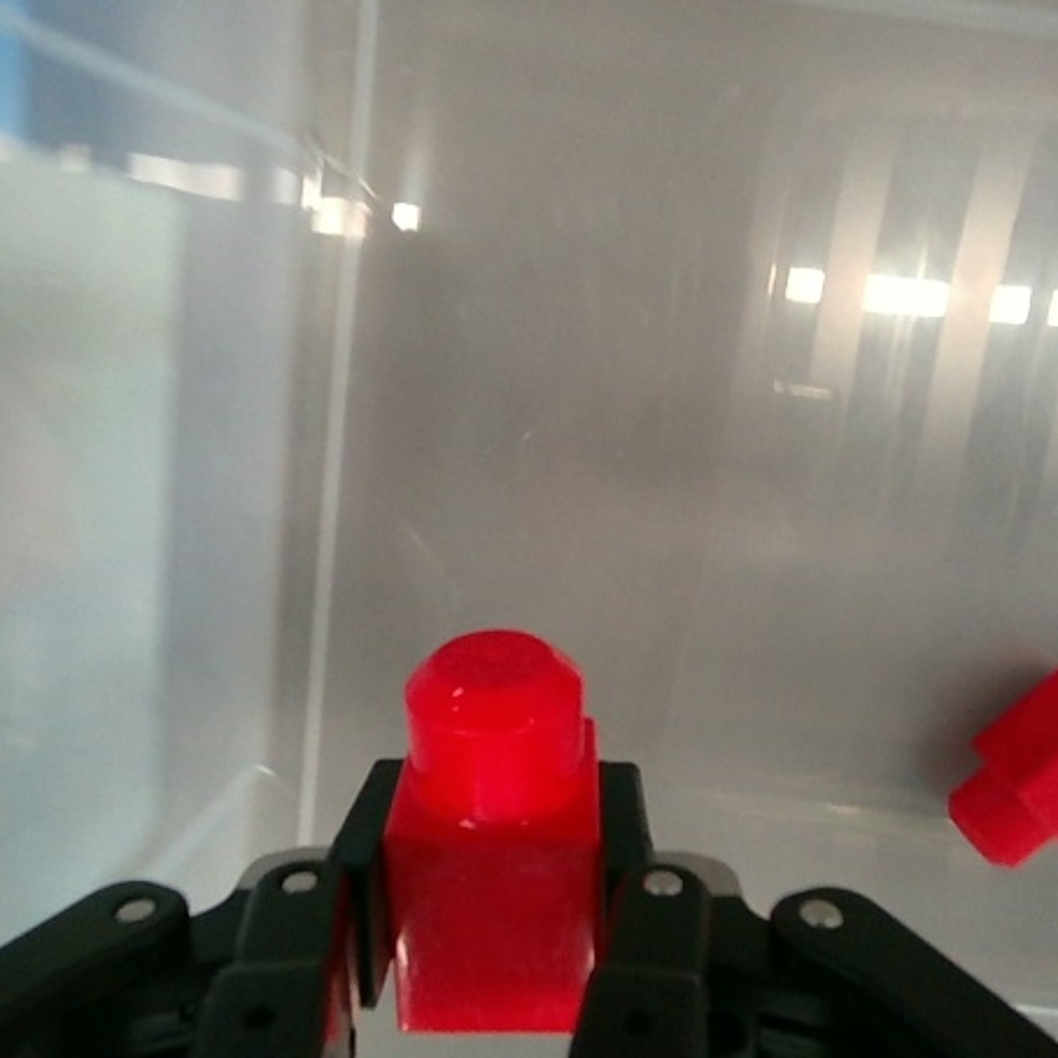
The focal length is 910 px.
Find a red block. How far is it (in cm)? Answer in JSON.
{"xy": [495, 875], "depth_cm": 12.7}
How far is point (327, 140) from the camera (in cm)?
24.8
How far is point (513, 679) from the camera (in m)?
0.13
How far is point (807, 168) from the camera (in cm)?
24.8
